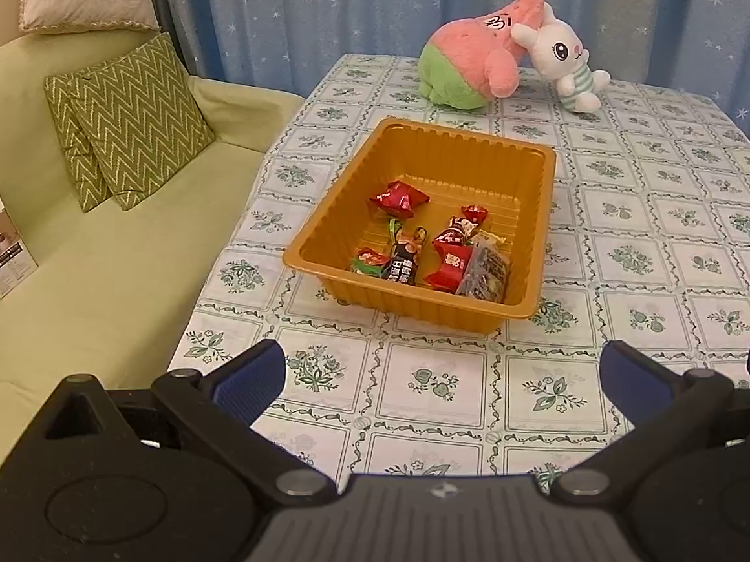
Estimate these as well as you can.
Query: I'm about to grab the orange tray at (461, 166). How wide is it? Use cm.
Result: Around 21.5 cm
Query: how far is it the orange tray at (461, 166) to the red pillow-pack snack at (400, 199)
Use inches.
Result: Around 4.2 in
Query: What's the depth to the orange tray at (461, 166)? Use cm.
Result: Around 58.7 cm
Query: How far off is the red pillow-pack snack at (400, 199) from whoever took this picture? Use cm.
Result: Around 52.0 cm
